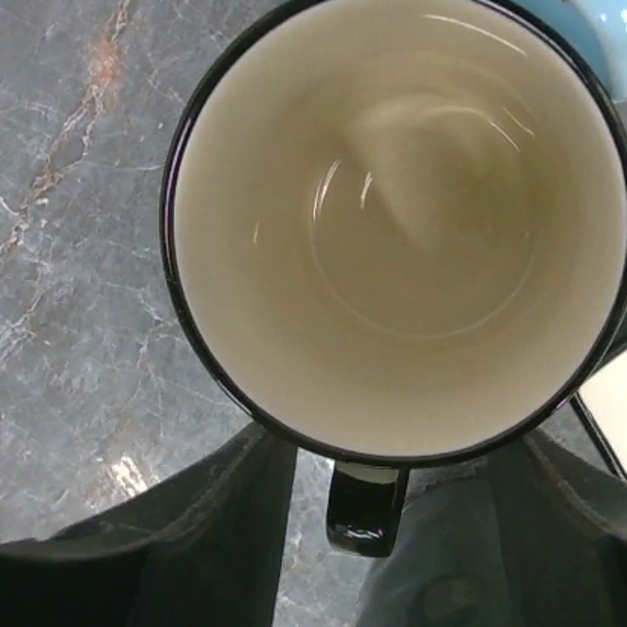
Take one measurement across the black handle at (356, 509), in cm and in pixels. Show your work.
Real size ≈ 1.6 cm
Edge pixels: (329, 505), (398, 515)
Size in pixels = √((398 - 329)² + (515 - 505)²) = 70 px
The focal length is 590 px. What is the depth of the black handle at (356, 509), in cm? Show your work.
Depth = focal length × real size / size in pixels = 590 × 1.6 / 70 = 13.5 cm
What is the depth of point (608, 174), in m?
0.10
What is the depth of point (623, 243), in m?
0.10
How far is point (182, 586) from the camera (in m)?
0.07
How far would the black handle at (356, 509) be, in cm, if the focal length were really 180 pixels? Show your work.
Depth = focal length × real size / size in pixels = 180 × 1.6 / 70 = 4.1 cm
